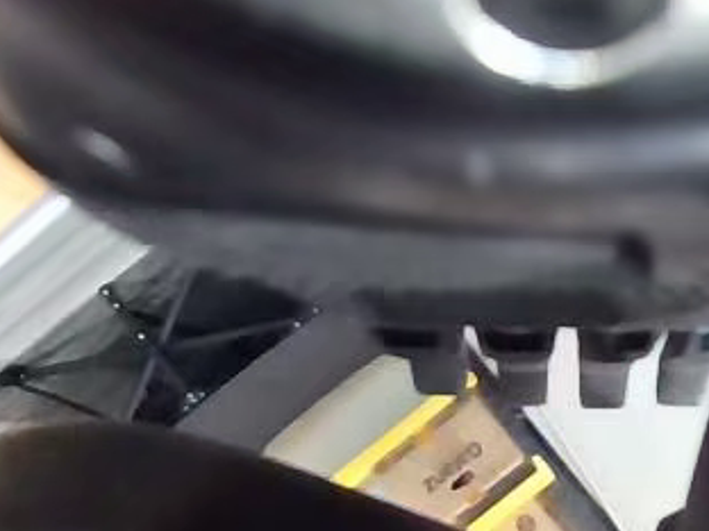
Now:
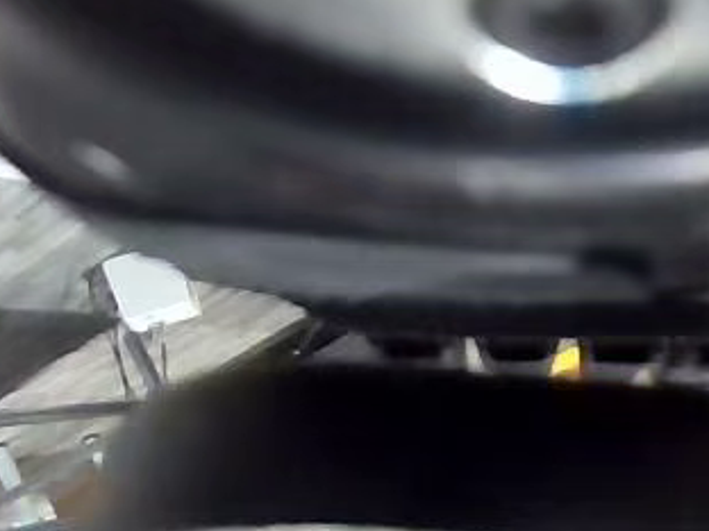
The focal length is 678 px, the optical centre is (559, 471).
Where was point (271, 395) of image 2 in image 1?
moved
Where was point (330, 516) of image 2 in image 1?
moved
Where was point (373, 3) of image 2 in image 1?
moved
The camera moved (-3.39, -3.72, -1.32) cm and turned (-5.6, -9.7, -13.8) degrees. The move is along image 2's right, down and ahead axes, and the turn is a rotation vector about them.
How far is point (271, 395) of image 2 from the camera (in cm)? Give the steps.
In image 1: it moved, so can't triangulate
Depth ≈ 7.1 cm
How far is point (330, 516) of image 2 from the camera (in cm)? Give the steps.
In image 1: it moved, so can't triangulate
Depth ≈ 6.6 cm
